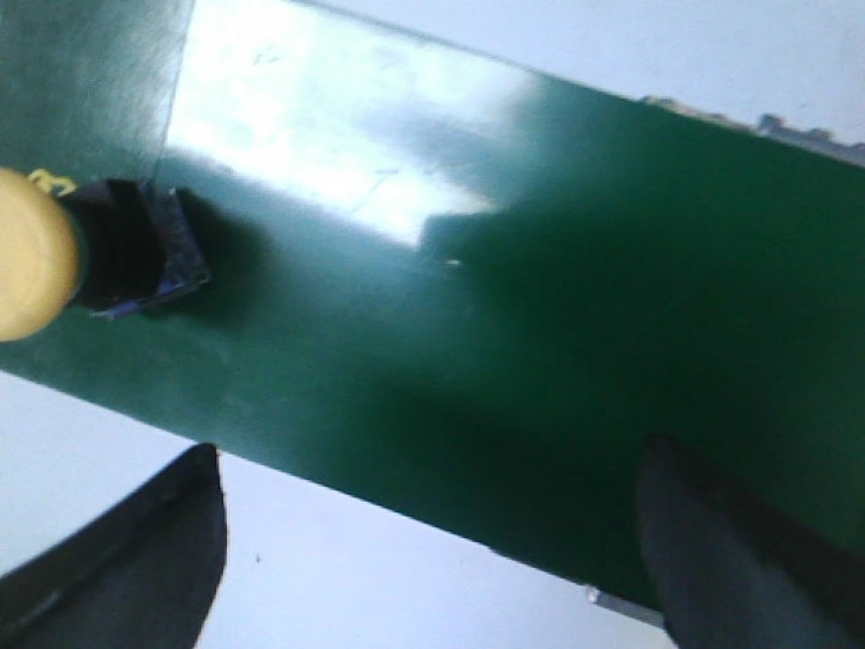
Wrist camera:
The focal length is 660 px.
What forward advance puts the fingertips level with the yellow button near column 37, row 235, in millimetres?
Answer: 36 millimetres.
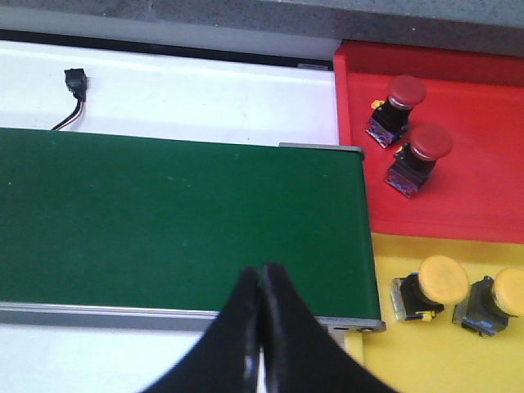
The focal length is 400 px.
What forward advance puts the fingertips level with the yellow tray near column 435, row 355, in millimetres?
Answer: 175 millimetres.
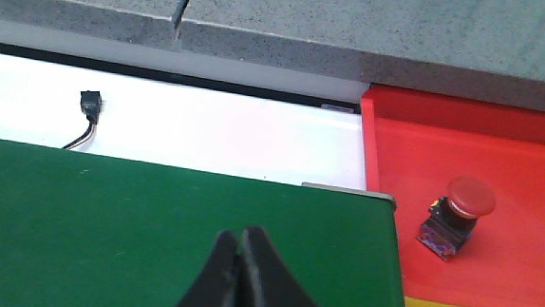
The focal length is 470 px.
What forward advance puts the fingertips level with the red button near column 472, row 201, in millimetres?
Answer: 243 millimetres.
